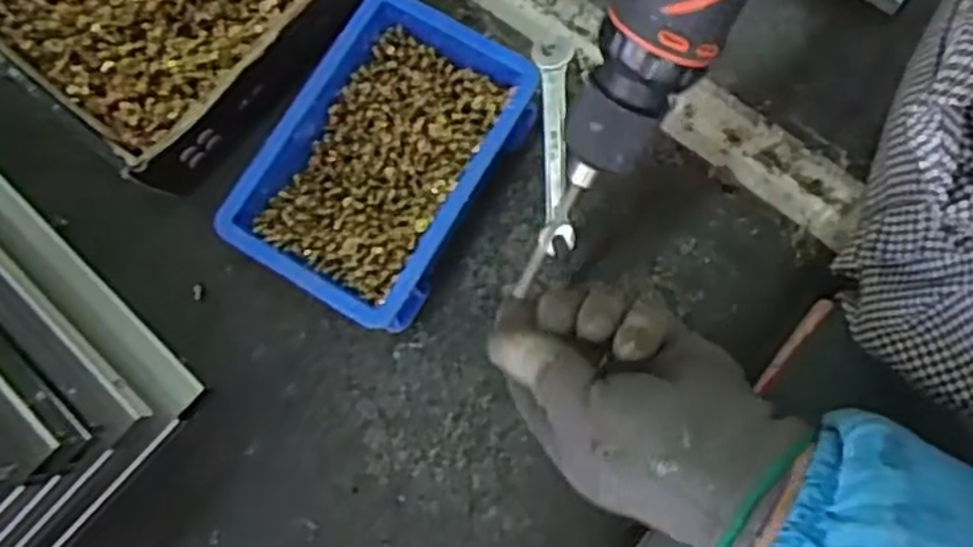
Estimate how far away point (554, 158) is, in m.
0.457
